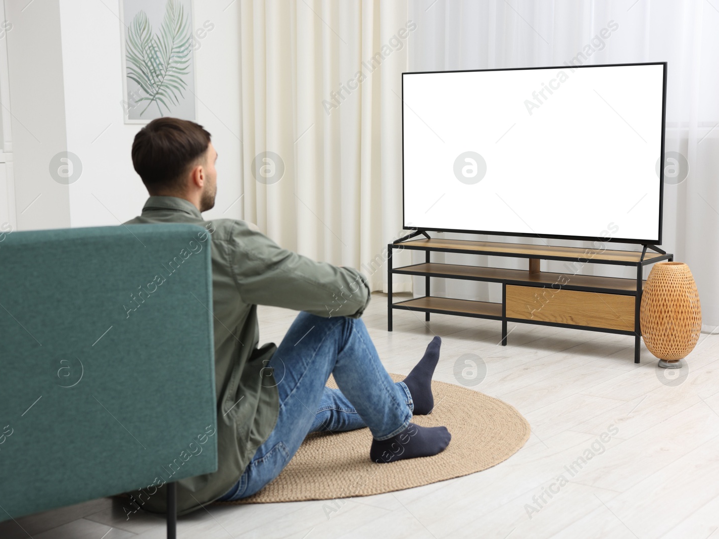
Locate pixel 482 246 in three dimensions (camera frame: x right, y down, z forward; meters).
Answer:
(0.57, -0.11, 3.62)

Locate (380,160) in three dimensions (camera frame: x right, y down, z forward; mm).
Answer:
(124, -651, 4655)

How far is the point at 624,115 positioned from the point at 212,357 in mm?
2352

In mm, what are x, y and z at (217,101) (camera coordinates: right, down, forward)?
(-905, -1069, 4949)

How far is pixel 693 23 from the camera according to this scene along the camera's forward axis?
3.51m

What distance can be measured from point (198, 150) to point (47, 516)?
92 cm

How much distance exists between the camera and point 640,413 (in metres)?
2.48

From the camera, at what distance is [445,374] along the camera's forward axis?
2973 mm

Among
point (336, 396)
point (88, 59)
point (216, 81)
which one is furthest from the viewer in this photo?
point (216, 81)

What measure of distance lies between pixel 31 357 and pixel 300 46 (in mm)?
3821

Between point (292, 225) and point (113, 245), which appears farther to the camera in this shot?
point (292, 225)

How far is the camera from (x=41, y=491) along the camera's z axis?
132cm

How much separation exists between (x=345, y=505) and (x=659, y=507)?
72 cm

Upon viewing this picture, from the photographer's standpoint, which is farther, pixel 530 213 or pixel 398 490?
pixel 530 213

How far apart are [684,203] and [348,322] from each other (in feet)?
8.11

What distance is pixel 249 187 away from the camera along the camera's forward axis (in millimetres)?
5166

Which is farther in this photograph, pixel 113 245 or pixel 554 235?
pixel 554 235

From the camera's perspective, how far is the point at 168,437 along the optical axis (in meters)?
1.44

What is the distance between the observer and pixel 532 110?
341cm

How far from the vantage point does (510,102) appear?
11.4ft

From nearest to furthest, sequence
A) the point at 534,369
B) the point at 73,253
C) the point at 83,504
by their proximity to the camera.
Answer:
1. the point at 73,253
2. the point at 83,504
3. the point at 534,369

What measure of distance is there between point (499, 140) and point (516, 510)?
6.88ft

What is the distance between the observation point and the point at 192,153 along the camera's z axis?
164 centimetres
